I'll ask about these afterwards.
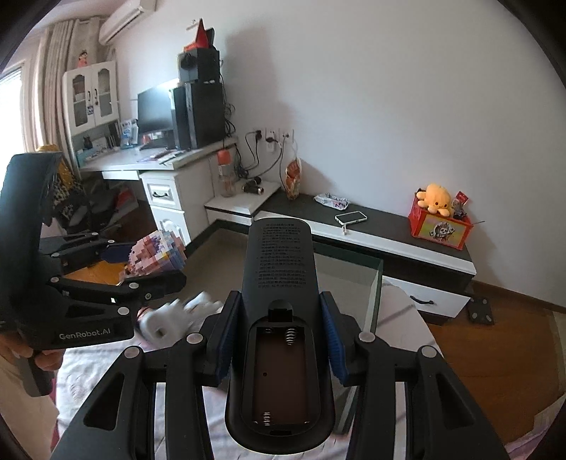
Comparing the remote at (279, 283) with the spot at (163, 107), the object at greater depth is the spot at (163, 107).
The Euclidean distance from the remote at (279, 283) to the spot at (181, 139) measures 1161 millimetres.
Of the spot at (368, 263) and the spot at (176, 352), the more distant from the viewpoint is the spot at (368, 263).
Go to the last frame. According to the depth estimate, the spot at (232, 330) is 85 millimetres from the camera.
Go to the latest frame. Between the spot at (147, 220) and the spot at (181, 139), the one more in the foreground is the spot at (181, 139).
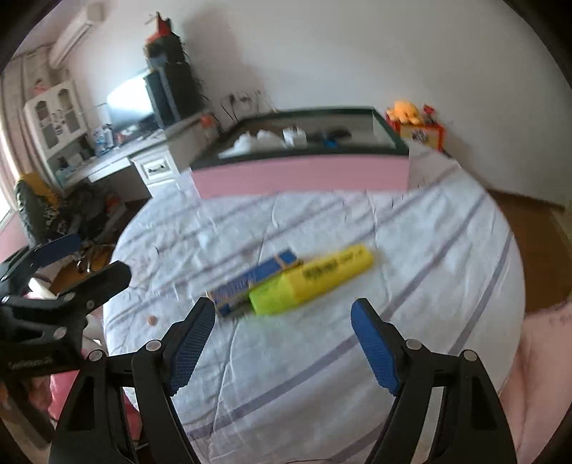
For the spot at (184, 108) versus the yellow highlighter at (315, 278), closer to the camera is the yellow highlighter at (315, 278).
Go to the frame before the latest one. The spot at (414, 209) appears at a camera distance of 990 millimetres.
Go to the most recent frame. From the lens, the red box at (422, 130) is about 897 millimetres away.
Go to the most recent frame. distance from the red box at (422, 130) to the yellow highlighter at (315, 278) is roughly 1232 millimetres
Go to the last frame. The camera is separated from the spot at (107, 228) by 1695 millimetres.
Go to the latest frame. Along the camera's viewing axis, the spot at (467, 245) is 155 millimetres out.
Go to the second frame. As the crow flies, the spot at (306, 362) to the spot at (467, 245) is 182 millimetres.
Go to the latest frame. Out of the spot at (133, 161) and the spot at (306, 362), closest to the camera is the spot at (306, 362).
